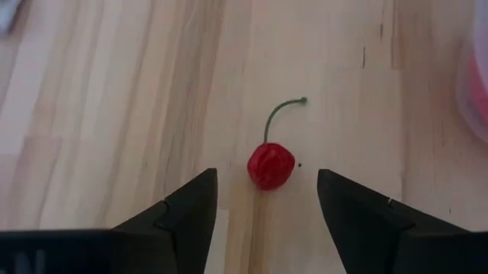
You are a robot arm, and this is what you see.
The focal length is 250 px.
the green stem at pixel (300, 101) side relative to gripper (left/right) = Right
fingertips to the green stem at pixel (300, 101) along approach axis = 5.3 centimetres
gripper line to the green stem at pixel (300, 101), vertical (wrist cam) = Up by 2.6 centimetres
